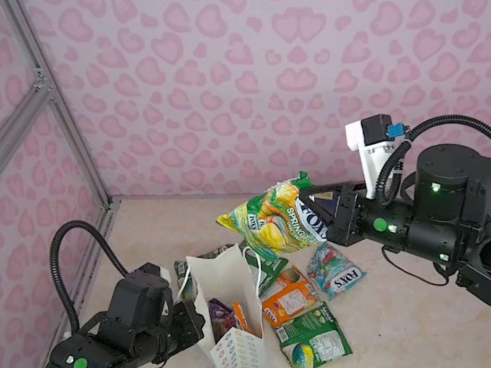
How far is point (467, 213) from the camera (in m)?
0.371
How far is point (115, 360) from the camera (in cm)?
44.8
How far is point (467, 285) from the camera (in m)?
0.394
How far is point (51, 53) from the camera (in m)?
0.914
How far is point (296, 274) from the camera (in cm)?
103.2
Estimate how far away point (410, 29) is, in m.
0.899
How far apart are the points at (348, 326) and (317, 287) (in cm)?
12.2
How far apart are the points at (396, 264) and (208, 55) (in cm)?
71.3
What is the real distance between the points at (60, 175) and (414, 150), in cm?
97.7
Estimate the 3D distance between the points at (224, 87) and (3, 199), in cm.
55.3
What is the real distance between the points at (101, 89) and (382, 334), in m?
0.910
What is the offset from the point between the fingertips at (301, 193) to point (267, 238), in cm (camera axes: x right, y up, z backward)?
-4.6, -6.1, -4.4
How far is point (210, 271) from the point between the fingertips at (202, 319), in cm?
10.8
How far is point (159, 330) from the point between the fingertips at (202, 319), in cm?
15.0
